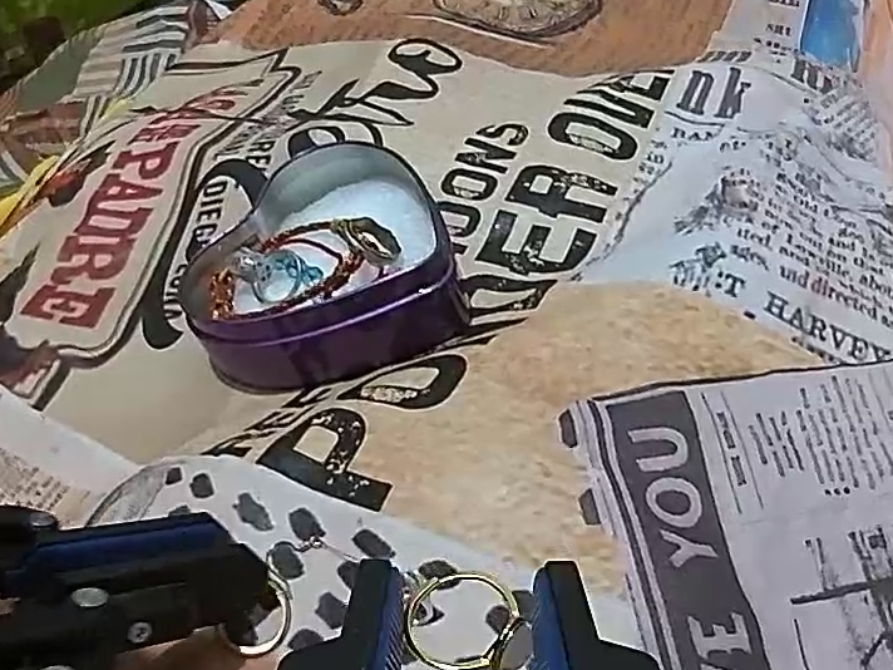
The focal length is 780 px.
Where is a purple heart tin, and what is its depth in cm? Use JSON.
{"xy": [405, 311], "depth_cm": 25.2}
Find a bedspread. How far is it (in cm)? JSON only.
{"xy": [852, 345], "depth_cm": 23.5}
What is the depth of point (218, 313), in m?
0.268
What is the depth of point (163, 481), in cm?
21.7
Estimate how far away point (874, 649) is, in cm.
17.3
